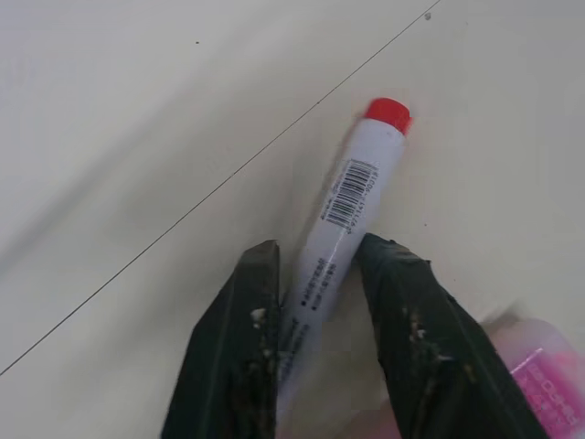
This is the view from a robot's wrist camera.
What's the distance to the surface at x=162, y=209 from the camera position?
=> ~10.1 cm
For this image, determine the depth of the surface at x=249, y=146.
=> ~10.3 cm
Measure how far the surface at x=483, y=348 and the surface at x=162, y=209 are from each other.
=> ~8.4 cm
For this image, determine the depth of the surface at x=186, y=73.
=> ~10.7 cm
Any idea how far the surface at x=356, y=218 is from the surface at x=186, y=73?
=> ~6.6 cm
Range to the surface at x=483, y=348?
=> ~5.8 cm
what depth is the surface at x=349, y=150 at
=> ~9.7 cm
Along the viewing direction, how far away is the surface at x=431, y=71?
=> ~10.3 cm
